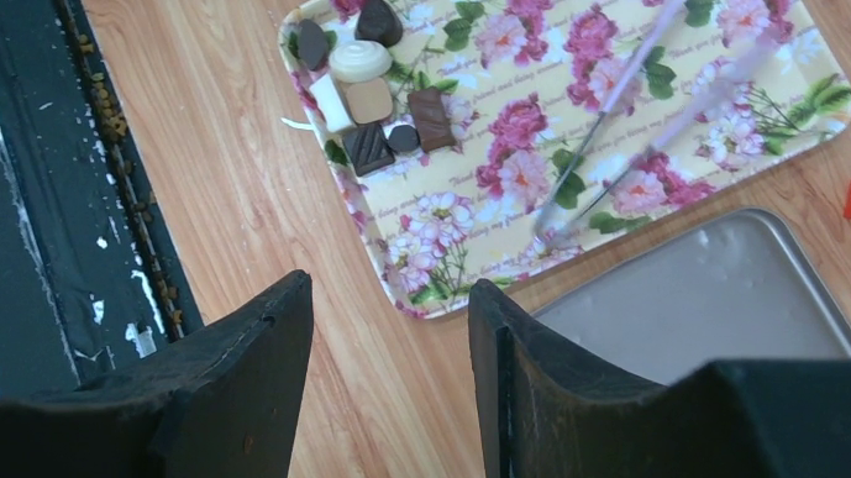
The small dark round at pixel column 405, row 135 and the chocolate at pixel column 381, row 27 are 7 cm apart.
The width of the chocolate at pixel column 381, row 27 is 3 cm.
